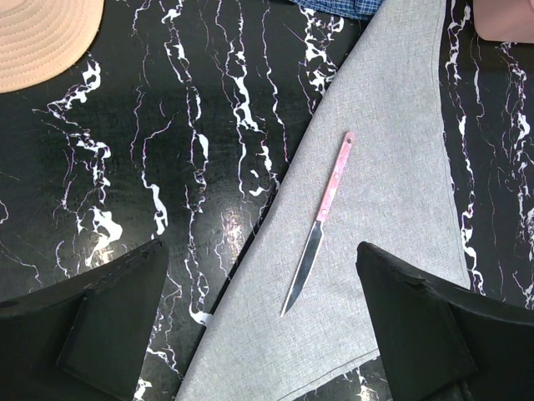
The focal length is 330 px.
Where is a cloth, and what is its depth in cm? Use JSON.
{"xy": [394, 204], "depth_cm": 42.9}
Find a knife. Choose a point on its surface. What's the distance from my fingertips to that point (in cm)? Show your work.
Where the fingertips would meet: at (264, 245), depth ≈ 14.9 cm
Knife: at (309, 256), depth ≈ 39.2 cm
Forward = object depth - fingertip depth = 39.2 - 14.9 = 24.3 cm
Right of the fingertips ≈ 5.1 cm
Down from the fingertips ≈ 4.5 cm
Distance = sqrt(forward^2 + right^2 + down^2) = sqrt(24.3^2 + 5.1^2 + 4.5^2) = 25.2 cm
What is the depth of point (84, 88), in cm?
31.5
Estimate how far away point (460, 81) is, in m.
0.462
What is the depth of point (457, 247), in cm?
46.5
